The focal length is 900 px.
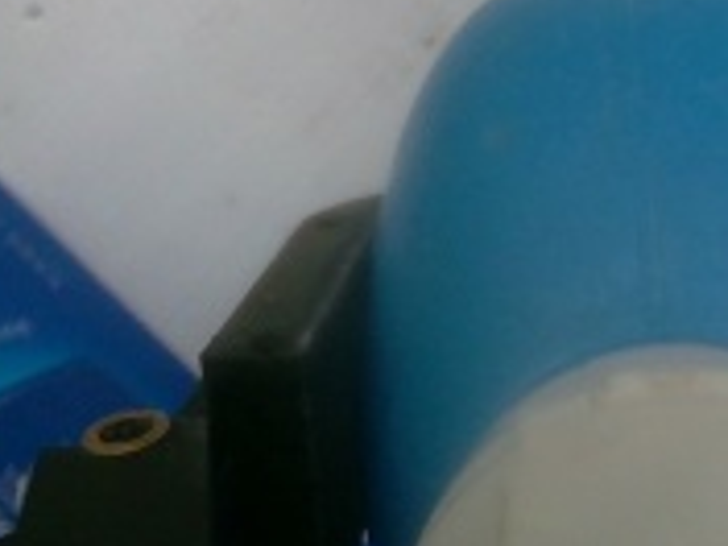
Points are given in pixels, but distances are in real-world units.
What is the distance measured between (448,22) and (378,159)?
0.06 meters

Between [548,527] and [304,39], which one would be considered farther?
[304,39]

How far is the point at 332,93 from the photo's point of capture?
1.088 ft

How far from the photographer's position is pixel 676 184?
7.3 cm

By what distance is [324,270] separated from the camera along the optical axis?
3.52 inches

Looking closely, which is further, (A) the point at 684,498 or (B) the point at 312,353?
(B) the point at 312,353

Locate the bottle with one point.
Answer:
[668, 250]

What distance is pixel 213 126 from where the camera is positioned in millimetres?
345

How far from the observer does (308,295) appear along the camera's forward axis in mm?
85

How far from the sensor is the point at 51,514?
0.224 feet

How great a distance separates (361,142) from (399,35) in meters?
0.04

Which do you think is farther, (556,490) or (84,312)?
(84,312)

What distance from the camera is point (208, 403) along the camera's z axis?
7.9 cm

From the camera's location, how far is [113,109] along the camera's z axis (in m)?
0.35

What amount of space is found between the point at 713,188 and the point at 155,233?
30.1 centimetres

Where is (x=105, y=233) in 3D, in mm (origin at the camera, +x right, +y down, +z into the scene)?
(-94, -15, 360)

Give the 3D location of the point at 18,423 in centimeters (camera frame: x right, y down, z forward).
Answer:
(-9.0, 4.0, 26.4)

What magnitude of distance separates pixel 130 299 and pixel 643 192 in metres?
0.31
